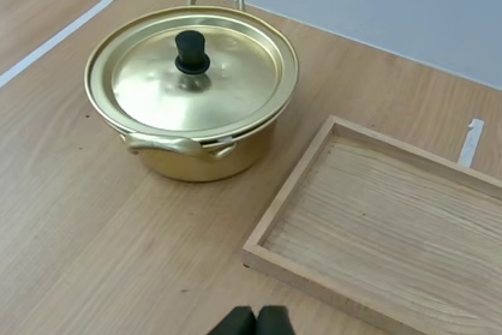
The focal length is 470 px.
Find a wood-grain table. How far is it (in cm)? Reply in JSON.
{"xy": [57, 233], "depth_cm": 36.3}
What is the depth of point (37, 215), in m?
0.371
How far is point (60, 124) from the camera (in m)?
0.429
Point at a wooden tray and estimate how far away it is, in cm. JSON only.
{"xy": [428, 238], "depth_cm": 37.4}
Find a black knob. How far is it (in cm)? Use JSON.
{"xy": [191, 51], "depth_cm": 35.8}
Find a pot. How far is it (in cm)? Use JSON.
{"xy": [193, 153], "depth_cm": 33.0}
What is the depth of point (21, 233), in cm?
36.0
